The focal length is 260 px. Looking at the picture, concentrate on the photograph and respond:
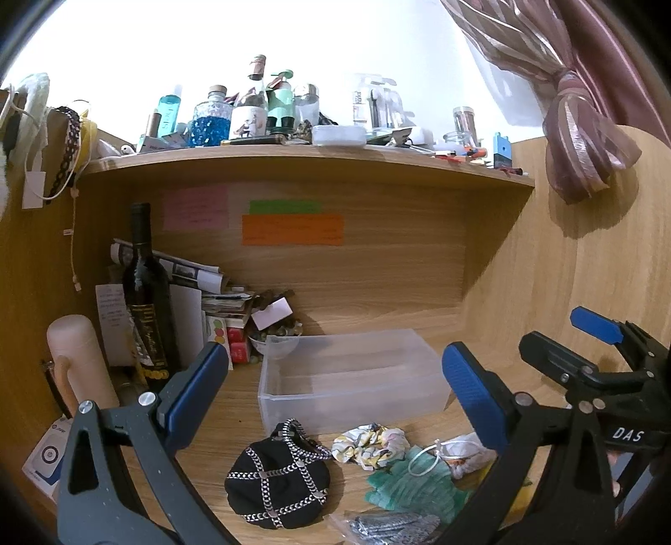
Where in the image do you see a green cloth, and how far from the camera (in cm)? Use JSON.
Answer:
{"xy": [410, 482], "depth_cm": 17.2}

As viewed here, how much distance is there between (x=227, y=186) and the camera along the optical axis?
0.46m

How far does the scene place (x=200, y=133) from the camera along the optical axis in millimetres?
277

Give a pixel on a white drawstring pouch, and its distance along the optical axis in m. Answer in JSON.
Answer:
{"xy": [465, 453], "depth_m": 0.181}

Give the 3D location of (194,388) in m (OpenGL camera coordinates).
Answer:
(-0.049, -0.041, -0.073)

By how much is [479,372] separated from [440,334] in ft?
1.78

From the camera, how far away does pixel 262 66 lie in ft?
0.93

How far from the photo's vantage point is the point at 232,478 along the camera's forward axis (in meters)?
0.17

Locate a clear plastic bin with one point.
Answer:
(352, 388)

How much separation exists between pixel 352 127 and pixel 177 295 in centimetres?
35.4

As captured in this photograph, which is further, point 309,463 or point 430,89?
point 430,89

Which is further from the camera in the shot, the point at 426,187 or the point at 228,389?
the point at 426,187

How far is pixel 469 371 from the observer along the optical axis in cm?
8.2

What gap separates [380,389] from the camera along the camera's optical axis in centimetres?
27.6

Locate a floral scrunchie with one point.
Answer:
(368, 445)

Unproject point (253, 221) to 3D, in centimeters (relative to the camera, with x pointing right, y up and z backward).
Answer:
(-16.3, 9.9, -48.8)

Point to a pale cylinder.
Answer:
(77,365)

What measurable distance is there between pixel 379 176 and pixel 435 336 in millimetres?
387

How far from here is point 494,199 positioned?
1.547 ft

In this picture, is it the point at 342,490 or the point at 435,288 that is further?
the point at 435,288

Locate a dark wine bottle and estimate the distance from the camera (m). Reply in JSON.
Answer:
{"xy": [146, 302], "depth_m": 0.264}

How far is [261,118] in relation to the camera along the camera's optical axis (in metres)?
0.29

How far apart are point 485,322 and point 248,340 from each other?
51.4 cm
